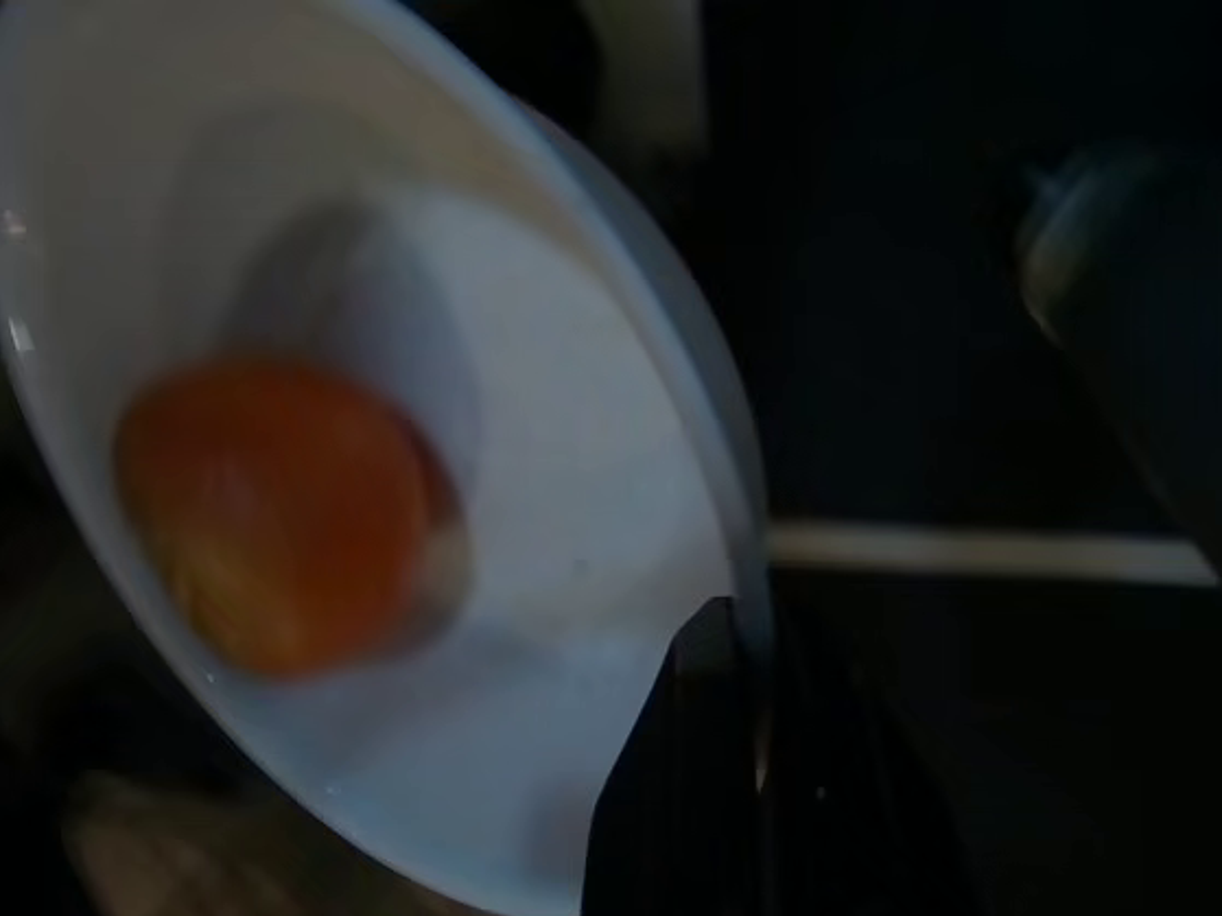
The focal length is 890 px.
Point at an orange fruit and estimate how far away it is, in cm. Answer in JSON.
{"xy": [274, 512], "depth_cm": 14.1}
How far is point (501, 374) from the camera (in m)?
0.139
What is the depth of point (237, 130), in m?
0.124
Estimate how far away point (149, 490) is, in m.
0.141
